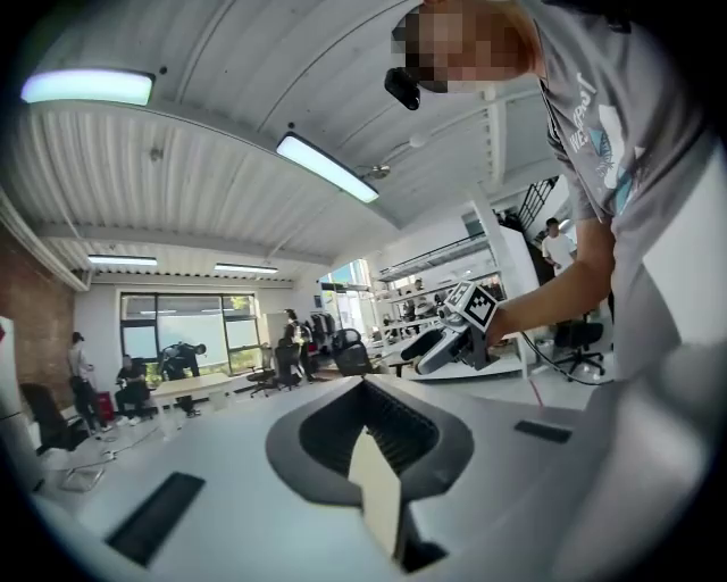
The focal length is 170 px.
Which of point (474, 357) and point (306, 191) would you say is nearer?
point (474, 357)

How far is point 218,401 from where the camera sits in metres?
2.291

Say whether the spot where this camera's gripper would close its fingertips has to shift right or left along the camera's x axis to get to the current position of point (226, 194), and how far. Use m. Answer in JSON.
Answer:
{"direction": "left", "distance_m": 1.726}

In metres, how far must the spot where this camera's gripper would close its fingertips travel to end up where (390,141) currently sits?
2.252

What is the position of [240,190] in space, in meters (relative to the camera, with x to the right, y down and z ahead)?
(-1.522, -1.253, 1.644)

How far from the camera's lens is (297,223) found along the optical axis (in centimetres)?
265.0

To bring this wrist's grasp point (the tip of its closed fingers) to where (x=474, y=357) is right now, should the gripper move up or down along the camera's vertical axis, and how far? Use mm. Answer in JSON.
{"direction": "down", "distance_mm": 67}

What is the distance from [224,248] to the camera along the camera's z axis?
2.412 meters

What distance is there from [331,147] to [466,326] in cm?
208.4

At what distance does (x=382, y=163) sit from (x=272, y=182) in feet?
4.479

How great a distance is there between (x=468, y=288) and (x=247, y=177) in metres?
2.363

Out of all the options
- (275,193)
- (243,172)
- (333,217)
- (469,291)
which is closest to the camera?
(469,291)

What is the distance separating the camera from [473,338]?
0.870ft

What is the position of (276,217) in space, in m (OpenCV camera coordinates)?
(-1.367, -1.166, 2.371)

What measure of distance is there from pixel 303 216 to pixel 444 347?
2.833 m

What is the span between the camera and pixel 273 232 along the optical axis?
2.717 meters

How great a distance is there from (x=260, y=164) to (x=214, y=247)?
1746 millimetres

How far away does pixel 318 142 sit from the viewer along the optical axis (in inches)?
55.09

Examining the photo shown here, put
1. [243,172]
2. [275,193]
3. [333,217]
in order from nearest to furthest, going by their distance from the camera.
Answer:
[243,172] → [275,193] → [333,217]

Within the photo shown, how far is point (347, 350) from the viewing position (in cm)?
150.9

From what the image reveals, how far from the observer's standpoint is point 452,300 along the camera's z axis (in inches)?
11.81

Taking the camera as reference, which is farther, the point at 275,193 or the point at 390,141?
the point at 275,193

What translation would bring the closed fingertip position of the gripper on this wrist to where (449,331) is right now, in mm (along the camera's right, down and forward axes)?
(149, 19, 185)

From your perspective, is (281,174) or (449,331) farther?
(281,174)

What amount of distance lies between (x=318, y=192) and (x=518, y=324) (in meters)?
2.504

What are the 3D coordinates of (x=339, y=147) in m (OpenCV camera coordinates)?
(-0.274, -1.565, 1.508)

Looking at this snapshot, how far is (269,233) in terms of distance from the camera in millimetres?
2713
